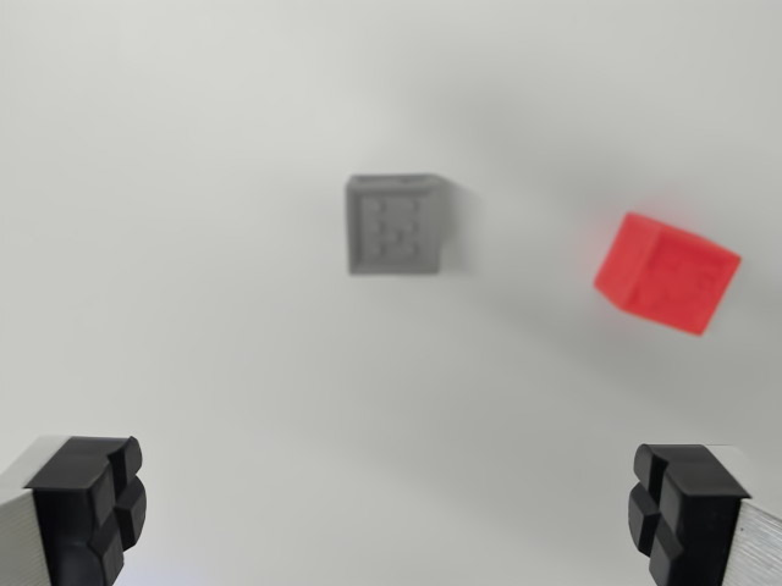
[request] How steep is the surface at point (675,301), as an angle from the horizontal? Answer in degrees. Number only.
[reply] 3
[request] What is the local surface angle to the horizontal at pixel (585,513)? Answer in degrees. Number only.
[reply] 0
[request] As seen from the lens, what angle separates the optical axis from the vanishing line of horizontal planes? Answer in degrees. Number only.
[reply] 74
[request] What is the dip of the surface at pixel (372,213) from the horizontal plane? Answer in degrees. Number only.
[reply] 4
